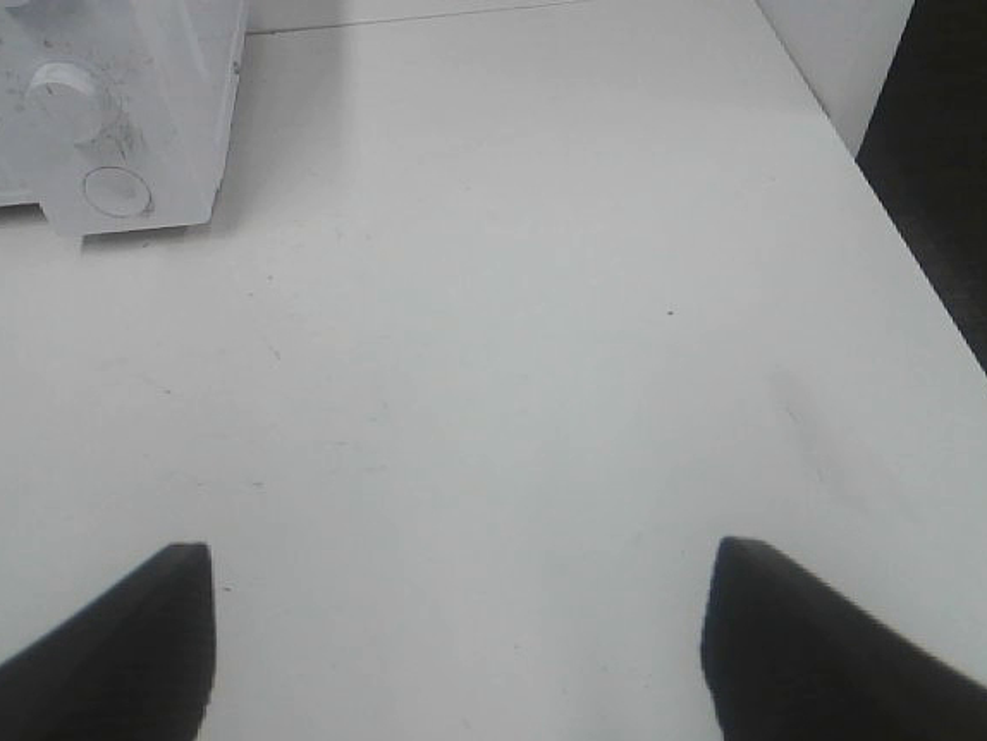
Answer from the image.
| the microwave at (86, 110) distance from viewpoint | 17.0 inches |
| alignment offset from the gripper's centerline to the microwave at (86, 110) | 7.0 inches to the left; 1.7 inches up |
